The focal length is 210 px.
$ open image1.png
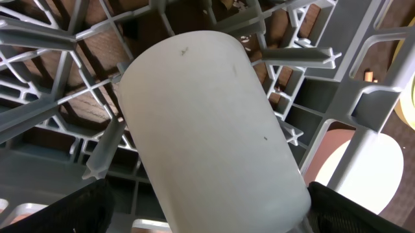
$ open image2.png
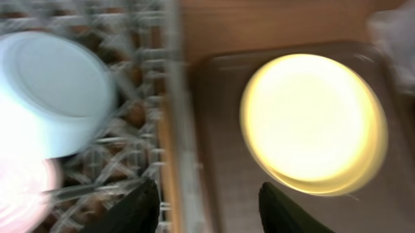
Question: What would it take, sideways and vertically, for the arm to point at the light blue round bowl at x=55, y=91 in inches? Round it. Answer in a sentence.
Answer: It needs 5 in left and 1 in up.

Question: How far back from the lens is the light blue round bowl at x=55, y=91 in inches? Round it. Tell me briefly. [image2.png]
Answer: Maybe 7 in.

